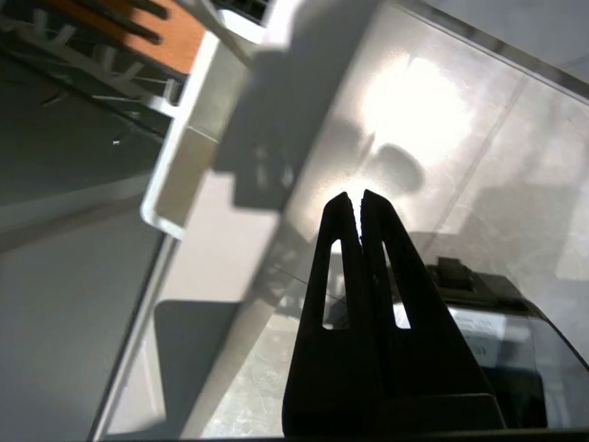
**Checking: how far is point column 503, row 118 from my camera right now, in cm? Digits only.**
78.7

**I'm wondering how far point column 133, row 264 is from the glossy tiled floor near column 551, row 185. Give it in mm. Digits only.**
794

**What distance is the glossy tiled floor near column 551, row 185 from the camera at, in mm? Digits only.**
781

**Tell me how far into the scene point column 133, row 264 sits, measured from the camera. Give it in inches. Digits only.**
17.0

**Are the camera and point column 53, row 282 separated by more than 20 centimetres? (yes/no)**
Yes

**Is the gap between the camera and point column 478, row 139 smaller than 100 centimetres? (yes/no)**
Yes

